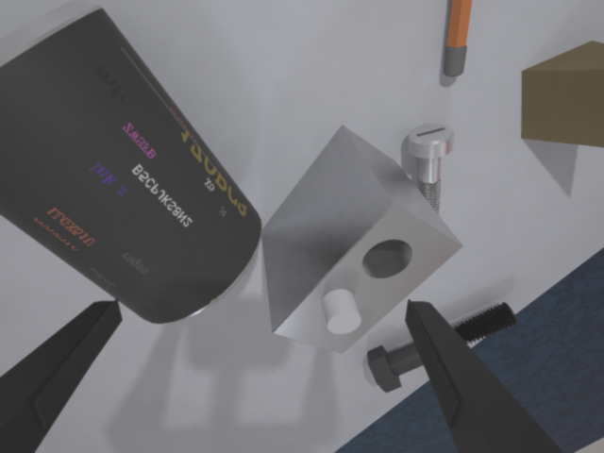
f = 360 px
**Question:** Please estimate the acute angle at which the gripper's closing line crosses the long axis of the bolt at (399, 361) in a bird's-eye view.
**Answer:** 29 degrees

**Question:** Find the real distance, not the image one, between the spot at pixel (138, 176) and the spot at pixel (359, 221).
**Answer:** 8.1 centimeters

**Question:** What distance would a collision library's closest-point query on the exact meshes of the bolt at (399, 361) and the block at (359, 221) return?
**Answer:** 11.9 centimeters

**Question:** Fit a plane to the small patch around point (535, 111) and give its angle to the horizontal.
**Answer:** 57 degrees

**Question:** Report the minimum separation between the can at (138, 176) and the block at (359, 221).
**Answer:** 1.7 centimeters

